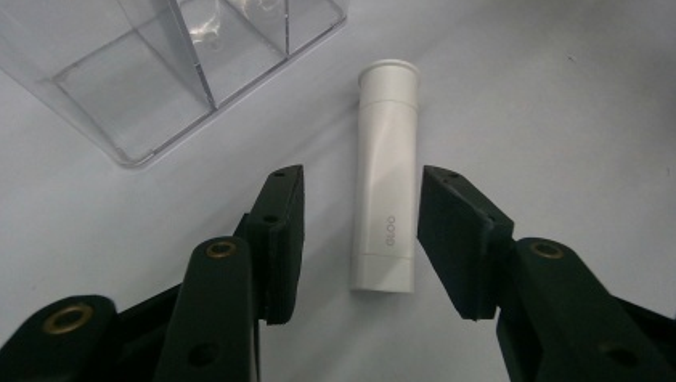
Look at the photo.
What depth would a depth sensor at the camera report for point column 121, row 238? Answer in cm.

roughly 12.8 centimetres

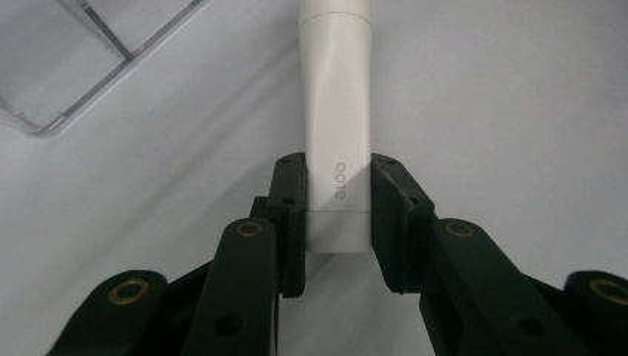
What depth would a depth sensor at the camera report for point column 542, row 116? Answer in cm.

roughly 13.4 centimetres

